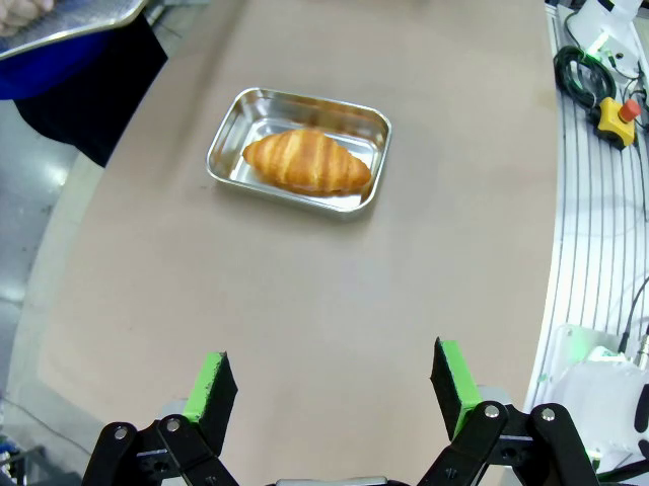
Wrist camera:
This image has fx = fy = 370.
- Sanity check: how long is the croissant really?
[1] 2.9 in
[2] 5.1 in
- 2
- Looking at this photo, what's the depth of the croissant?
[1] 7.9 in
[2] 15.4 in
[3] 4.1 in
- 2
